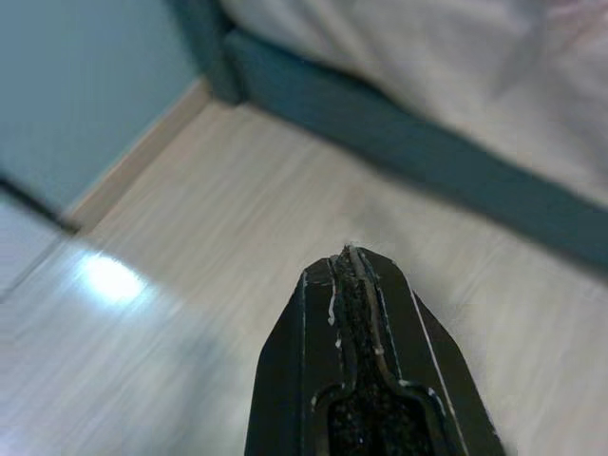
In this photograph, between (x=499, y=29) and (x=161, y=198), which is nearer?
(x=499, y=29)

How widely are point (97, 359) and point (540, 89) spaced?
0.776 m

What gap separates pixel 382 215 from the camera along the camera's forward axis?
78.9cm

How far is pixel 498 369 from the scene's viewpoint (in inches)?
24.63

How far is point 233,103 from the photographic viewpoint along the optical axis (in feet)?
2.940

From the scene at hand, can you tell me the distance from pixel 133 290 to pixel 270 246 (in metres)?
0.274

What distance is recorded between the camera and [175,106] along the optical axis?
89.9 cm

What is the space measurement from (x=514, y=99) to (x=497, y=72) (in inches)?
1.42

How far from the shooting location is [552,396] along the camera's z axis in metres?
0.603

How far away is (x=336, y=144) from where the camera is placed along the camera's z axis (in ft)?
2.844

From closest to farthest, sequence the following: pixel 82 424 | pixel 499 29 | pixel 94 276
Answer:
1. pixel 499 29
2. pixel 82 424
3. pixel 94 276

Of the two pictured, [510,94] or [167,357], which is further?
[167,357]

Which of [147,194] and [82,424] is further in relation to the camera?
[147,194]

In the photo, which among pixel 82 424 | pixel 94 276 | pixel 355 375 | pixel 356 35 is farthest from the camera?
pixel 94 276

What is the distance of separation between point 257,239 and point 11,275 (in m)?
0.491

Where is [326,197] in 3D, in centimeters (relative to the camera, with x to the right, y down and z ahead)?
(3.9, -6.8, 81.2)

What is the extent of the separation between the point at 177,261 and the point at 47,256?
0.277 m

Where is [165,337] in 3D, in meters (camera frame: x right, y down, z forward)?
(-0.255, 0.194, 0.694)

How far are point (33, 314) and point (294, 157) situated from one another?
603 mm

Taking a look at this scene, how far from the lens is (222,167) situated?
2.818ft

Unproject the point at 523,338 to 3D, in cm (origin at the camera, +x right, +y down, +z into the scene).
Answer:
(36.1, 18.2, 64.6)

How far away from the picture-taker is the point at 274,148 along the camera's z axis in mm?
874

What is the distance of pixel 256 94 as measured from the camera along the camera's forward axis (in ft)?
2.789
